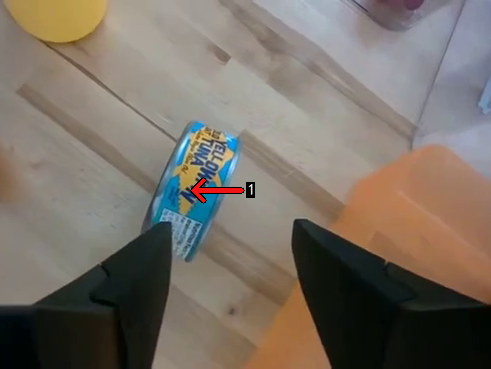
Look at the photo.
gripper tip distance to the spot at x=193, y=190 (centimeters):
6.8
